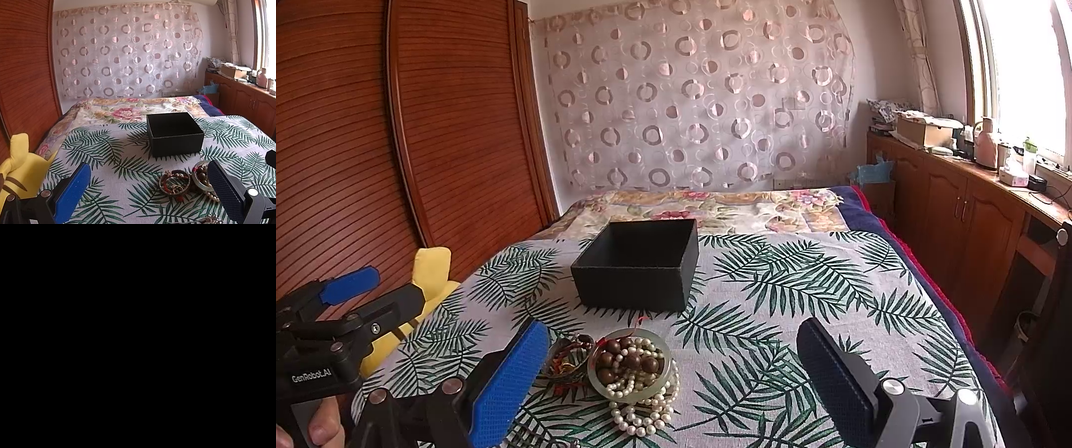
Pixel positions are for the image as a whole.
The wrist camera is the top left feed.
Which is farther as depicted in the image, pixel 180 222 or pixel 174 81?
pixel 174 81

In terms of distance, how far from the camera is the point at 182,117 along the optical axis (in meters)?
0.422

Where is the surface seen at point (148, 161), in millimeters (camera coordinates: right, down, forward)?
(22, 114, 323)

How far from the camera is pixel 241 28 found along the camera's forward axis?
4.965 feet

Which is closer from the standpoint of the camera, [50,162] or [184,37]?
[50,162]

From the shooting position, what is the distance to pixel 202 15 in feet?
5.934

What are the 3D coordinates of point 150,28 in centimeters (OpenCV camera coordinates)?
(15.9, -125.0, 188.5)

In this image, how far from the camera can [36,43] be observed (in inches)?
32.60

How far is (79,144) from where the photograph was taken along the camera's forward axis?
0.395 meters

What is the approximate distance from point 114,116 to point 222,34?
7.450 ft

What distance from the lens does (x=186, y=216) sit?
0.183m

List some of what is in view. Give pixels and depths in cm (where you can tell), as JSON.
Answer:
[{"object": "floral blanket", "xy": [130, 110], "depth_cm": 135.4}, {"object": "wooden wardrobe", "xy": [16, 56]}, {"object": "pearl strand", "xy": [210, 196]}, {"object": "yellow plush toy", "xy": [12, 178]}]

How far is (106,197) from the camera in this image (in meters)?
0.232

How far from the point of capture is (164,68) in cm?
214.4

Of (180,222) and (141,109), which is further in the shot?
(141,109)

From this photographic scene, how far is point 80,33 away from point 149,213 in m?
2.289

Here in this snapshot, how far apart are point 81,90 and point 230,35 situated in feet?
8.183

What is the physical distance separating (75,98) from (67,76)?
384mm
